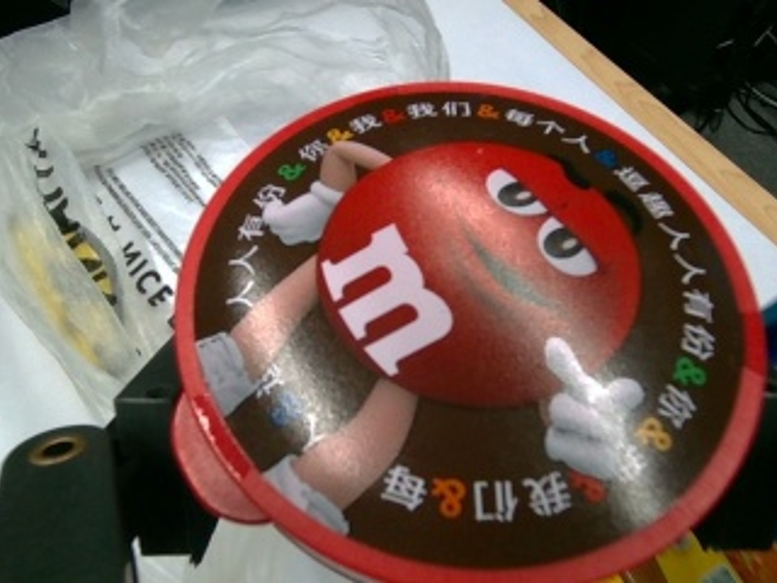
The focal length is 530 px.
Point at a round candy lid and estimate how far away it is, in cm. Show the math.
Position in the image: (469, 341)
Opposite edges: (178, 331), (761, 331)
Size in pixels = 761 - 178 = 583 px
True size: about 7.7 cm
Distance from the camera = focal length * true size / size in pixels = 530 * 7.7 / 583 = 7.0 cm
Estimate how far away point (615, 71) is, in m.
0.472
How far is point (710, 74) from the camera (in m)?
1.425
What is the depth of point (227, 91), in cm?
34.4
